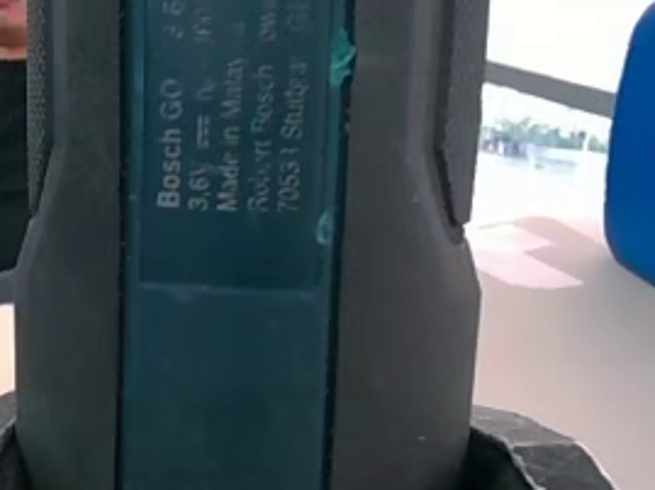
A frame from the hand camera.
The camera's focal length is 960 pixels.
What's the z-distance of the spot at (147, 215) from the camera? Answer: Its depth is about 0.064 m.
Based on this photo, what's the distance between the spot at (147, 215) and the spot at (371, 454)? Answer: roughly 0.023 m
From the camera, how far is the spot at (417, 152)? Answer: Estimated at 0.067 m.
Find the distance between the spot at (395, 42) and the spot at (315, 247). Answer: It's about 0.014 m.
How far is the spot at (371, 454) from me, looking through this camera? Answer: Its depth is about 0.069 m.
What's the z-distance of the spot at (315, 247) from the camera? Answer: It's roughly 0.065 m from the lens.
From this vantage point, how far off is the spot at (244, 154)? Answer: 0.064 m, roughly.
how far away is the spot at (395, 42) from the camera in this shot Answer: 0.065 m.
